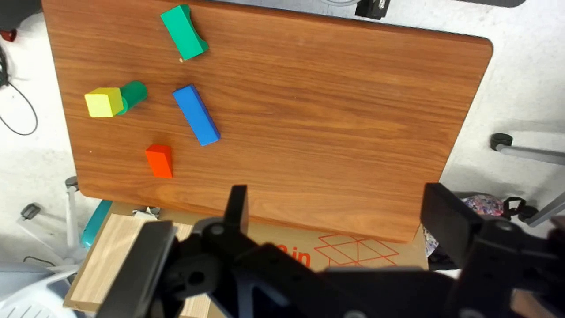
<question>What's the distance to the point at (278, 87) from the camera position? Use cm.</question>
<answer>45.6</answer>
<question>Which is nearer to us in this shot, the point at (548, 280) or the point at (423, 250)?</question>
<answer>point at (548, 280)</answer>
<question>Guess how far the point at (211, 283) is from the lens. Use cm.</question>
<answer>11.5</answer>
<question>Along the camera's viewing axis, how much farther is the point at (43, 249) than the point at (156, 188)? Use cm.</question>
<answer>119.0</answer>
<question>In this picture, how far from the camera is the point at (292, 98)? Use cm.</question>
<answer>46.1</answer>
